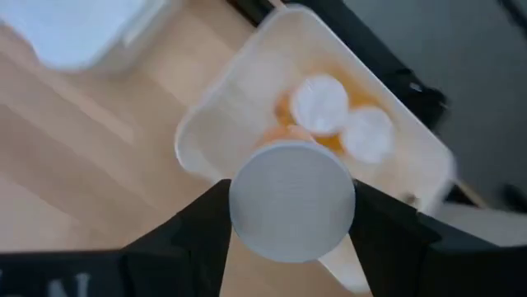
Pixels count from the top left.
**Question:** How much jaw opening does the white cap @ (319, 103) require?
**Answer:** Approx. 4.5cm

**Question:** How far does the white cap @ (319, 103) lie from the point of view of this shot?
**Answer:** Approx. 20.5cm

